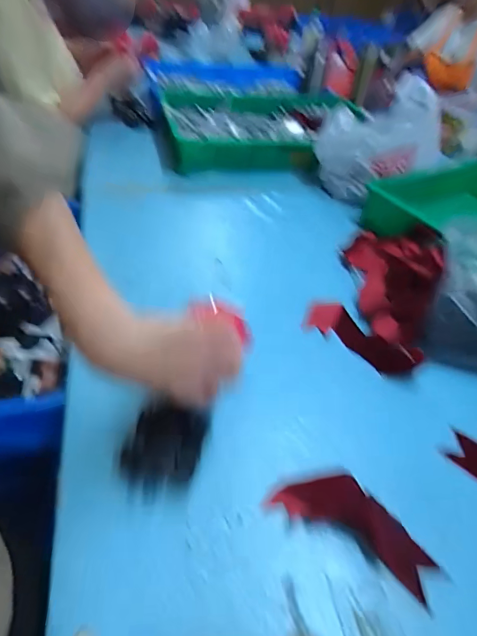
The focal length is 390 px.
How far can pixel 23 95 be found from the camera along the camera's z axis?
88.8 cm

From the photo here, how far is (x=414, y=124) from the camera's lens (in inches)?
30.95

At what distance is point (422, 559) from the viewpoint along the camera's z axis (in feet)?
1.115

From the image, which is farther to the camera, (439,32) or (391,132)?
(439,32)

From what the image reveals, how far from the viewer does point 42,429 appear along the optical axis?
1.525ft

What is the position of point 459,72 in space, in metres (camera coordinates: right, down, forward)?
(0.748, -0.831, 1.317)

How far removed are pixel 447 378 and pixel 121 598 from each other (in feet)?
1.364

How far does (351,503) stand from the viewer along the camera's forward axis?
35.3 cm

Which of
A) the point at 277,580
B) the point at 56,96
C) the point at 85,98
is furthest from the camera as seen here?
the point at 85,98

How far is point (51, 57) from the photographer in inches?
35.97

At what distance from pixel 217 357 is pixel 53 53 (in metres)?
0.958

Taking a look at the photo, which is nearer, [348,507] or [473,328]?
[348,507]

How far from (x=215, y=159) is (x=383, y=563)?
2.568ft

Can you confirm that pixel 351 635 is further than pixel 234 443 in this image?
No

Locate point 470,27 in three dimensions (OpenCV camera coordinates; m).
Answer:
(0.863, -1.079, 1.450)

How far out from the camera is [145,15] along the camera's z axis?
1714 millimetres

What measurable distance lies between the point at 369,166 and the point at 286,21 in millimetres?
1492

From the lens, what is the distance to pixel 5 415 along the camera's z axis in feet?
1.444

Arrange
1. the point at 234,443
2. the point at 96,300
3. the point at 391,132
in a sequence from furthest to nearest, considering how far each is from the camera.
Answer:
the point at 391,132 → the point at 234,443 → the point at 96,300

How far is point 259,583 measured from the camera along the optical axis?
1.066 ft

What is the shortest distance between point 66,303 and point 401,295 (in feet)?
1.422

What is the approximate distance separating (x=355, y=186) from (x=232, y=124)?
0.422 metres

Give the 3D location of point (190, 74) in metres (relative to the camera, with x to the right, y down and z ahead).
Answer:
(-0.154, -0.775, 1.242)
